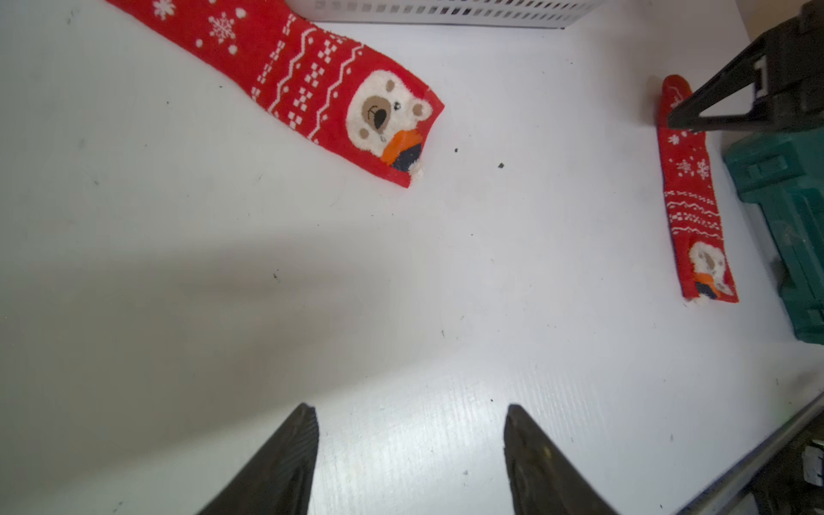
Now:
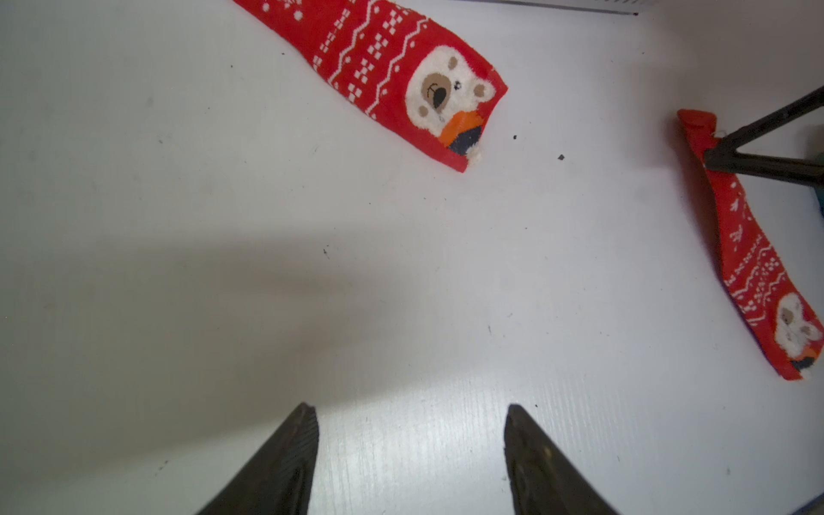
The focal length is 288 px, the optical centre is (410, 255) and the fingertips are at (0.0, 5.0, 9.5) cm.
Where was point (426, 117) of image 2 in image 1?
[367, 138]
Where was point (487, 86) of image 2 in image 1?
[424, 105]
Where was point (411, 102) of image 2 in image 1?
[351, 125]
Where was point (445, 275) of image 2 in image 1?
[397, 285]
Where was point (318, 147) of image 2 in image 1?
[261, 174]
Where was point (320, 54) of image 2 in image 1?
[258, 85]
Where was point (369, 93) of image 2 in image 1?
[309, 120]
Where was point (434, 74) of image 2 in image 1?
[373, 97]
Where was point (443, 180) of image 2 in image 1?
[388, 196]
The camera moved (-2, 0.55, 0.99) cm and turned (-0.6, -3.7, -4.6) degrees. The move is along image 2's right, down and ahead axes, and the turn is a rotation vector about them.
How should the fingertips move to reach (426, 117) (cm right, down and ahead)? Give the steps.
Match in image 1: (367, 138)
Lens distortion: small
Corrected for the turn = (367, 138) rotated by (0.6, 3.7, 4.6) degrees = (395, 133)
Shift in x = 395 - 426 = -31 px
Pixels from centre = 395 - 410 = -15 px
Depth = (focal length * move right - pixels from centre * move ahead) / shift = (288 * (-2) - (-15) * 0.99) / (-31) = (-576 - (-14.85)) / (-31) = -561.15 / (-31) = 18.1 cm
Right of the camera: about 1.0 cm
Down from the camera: about -8.1 cm
Offset = (right, down, depth) - fingertips = (1.0, -8.1, 18.1) - (0.0, 5.0, 9.5) = (1.0, -13.1, 8.6) cm
Between the fingers? no
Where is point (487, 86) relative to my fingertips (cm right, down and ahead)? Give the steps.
Match in image 1: (424, 105)
Lens distortion: small
Corrected for the turn = (424, 105) rotated by (0.6, 3.7, 4.6) degrees = (455, 103)
Shift in x = 455 - 487 = -32 px
Pixels from centre = 455 - 410 = 45 px
Depth = (focal length * move right - pixels from centre * move ahead) / shift = (288 * (-2) - 45 * 0.99) / (-32) = (-576 - 44.55) / (-32) = -620.55 / (-32) = 19.4 cm
Right of the camera: about 5.2 cm
Down from the camera: about -10.6 cm
Offset = (right, down, depth) - fingertips = (5.2, -10.6, 19.4) - (0.0, 5.0, 9.5) = (5.2, -15.6, 9.9) cm
Between the fingers? no
